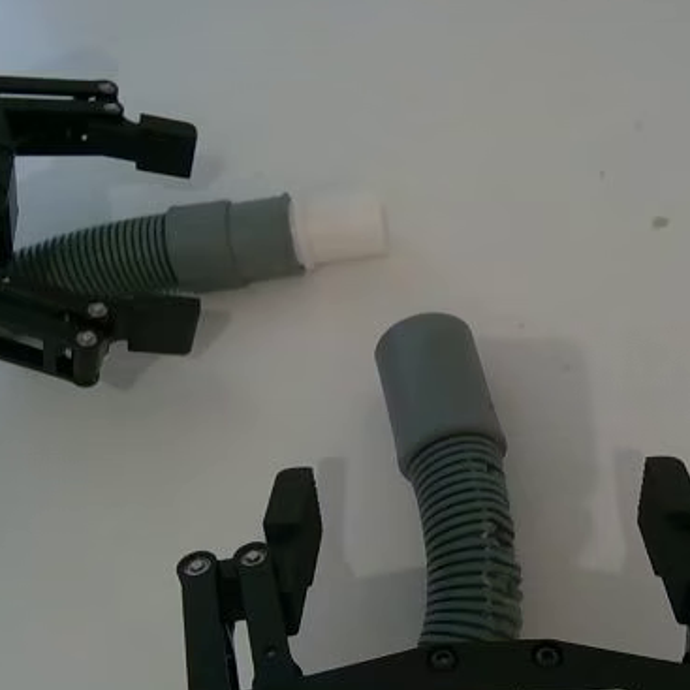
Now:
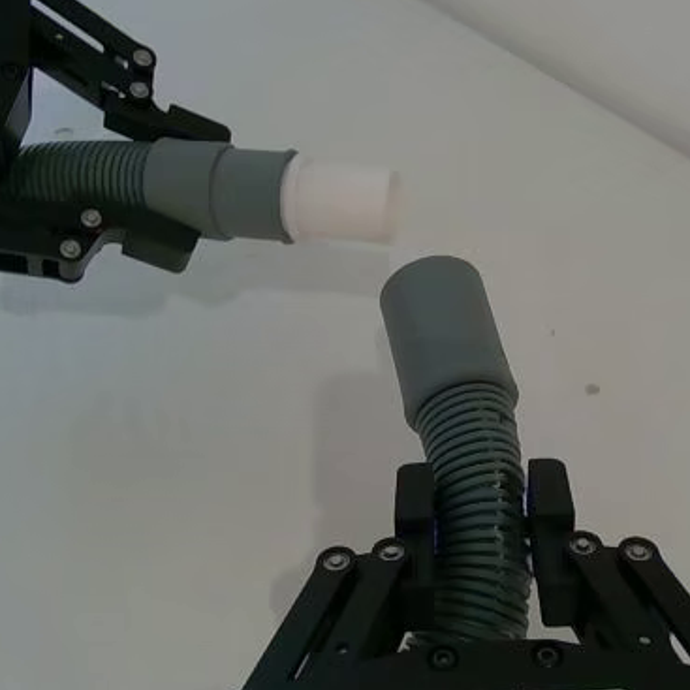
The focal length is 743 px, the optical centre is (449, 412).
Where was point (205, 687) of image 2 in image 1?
hidden
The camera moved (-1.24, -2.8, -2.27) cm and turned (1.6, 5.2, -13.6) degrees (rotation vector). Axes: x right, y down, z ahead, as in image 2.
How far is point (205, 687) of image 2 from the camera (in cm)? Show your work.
Same point in image 1: hidden, so can't triangulate
Depth by eye ≈ 22.5 cm
